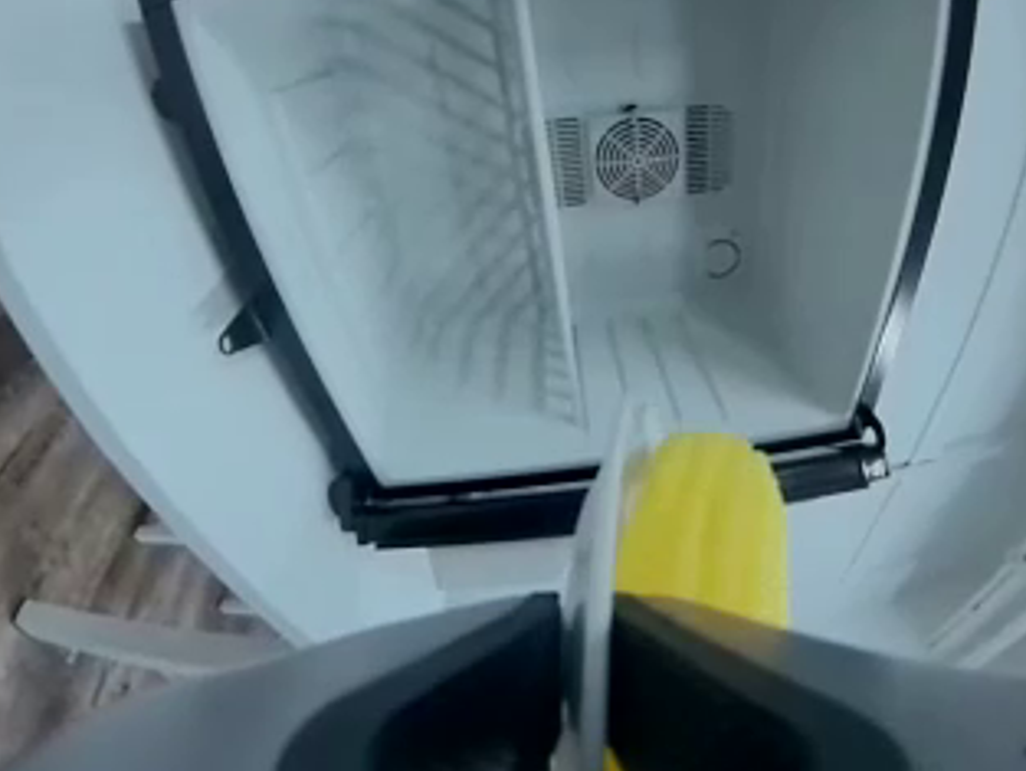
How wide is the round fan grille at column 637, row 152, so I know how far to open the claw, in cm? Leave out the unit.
8.0

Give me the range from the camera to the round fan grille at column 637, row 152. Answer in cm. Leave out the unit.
43.9

